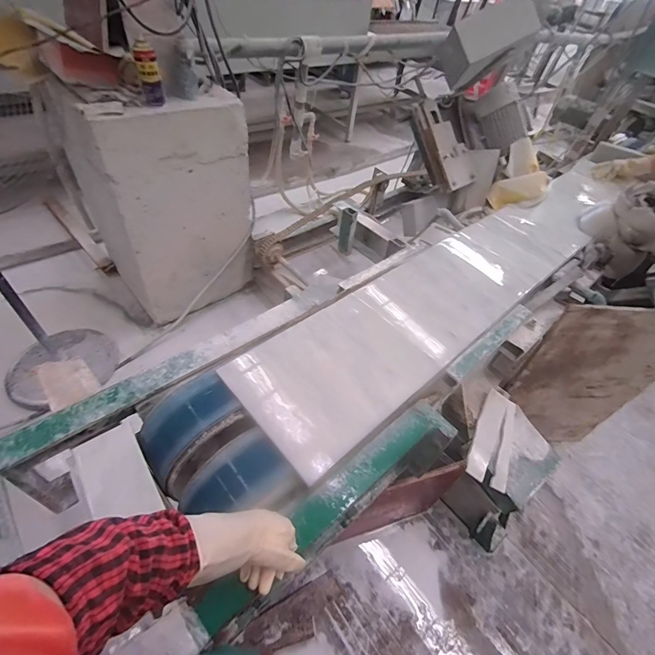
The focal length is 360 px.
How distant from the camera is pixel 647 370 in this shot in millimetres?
1228

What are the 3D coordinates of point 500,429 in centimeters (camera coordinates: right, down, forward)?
(54.4, 32.1, 111.8)

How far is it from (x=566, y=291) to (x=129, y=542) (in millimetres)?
1235

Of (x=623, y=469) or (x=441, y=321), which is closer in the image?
(x=441, y=321)

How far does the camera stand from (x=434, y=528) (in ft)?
4.145

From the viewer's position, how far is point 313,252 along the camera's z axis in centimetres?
211.7

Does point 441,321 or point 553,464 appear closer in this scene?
point 441,321

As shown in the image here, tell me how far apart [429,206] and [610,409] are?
1048 mm

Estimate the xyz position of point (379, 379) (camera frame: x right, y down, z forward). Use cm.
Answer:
(11.2, 11.3, 77.0)

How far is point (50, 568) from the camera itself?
0.262m

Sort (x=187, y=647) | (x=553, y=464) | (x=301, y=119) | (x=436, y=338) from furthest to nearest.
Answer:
1. (x=301, y=119)
2. (x=553, y=464)
3. (x=436, y=338)
4. (x=187, y=647)

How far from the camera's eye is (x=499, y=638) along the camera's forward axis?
3.547ft

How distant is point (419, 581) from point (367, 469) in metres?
0.793

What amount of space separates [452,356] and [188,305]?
4.157ft

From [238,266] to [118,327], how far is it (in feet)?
2.176

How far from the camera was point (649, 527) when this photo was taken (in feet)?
4.373

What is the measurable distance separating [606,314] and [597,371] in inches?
11.43

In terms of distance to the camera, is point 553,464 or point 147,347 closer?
point 553,464

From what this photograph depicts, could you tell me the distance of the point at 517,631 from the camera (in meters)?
1.099

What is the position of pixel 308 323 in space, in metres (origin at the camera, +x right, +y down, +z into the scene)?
(-0.047, -0.010, 0.857)

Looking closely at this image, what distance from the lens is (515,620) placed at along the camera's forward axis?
1.116m

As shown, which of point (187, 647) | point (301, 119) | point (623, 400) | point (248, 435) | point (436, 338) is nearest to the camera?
point (187, 647)

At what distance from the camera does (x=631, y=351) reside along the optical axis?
3.766ft
